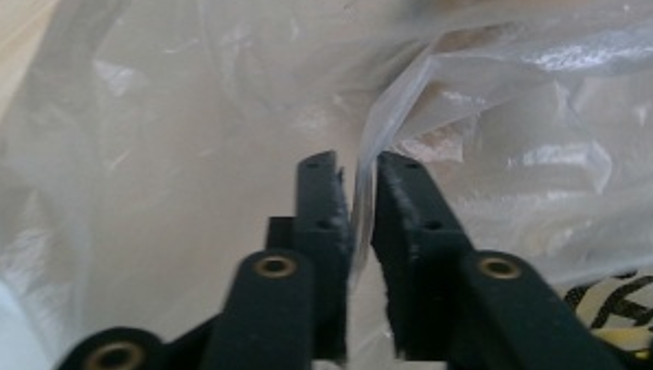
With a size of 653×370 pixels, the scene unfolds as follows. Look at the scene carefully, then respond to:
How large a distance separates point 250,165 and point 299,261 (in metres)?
0.14

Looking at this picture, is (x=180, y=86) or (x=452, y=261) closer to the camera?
(x=452, y=261)

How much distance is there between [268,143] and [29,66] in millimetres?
115

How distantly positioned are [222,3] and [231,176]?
89 mm

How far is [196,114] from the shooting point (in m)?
0.21

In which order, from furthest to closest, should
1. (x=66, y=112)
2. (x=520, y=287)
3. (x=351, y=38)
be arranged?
1. (x=351, y=38)
2. (x=66, y=112)
3. (x=520, y=287)

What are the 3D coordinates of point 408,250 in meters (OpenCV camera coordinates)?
(0.014, 0.011, 0.080)

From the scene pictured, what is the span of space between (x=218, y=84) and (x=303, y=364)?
0.597ft

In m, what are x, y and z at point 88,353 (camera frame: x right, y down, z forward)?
(-0.030, 0.021, 0.059)

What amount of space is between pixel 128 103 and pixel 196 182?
0.160 feet

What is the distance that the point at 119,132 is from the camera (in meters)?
0.21

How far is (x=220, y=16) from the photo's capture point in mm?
228

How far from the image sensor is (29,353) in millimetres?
176

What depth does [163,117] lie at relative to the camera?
8.26 inches

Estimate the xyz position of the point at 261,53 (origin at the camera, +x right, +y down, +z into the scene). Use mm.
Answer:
(-31, -63, 224)

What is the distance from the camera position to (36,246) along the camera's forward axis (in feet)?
0.61

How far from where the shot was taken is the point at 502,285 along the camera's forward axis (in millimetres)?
69

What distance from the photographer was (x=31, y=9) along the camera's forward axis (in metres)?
0.22

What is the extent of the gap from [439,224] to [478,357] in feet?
0.08

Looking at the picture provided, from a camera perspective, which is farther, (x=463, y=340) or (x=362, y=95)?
(x=362, y=95)

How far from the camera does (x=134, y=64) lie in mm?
215

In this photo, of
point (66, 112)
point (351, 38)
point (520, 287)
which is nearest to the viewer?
point (520, 287)

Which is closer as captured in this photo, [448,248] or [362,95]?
[448,248]
